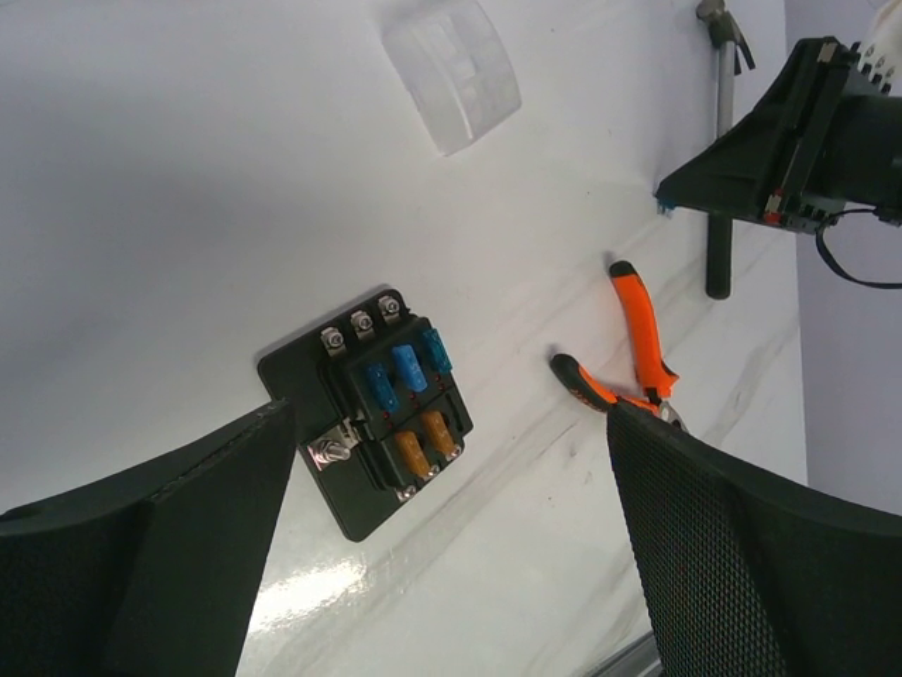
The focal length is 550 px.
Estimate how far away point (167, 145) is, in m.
0.186
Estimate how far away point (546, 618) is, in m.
0.305
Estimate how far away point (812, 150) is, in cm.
29.7
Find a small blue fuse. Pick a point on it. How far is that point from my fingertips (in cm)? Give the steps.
Where the fingertips would meet: pixel (427, 407), depth ≈ 15.0 cm
Small blue fuse: pixel (412, 374), depth ≈ 21.5 cm
Forward = object depth - fingertip depth = 21.5 - 15.0 = 6.5 cm
Right of the fingertips ≈ -0.9 cm
Down from the fingertips ≈ -0.5 cm
Total distance = √(forward² + right² + down²) = √(6.5² + (-0.9)² + (-0.5)²) = 6.6 cm
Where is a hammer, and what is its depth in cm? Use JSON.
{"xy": [727, 38], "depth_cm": 45.9}
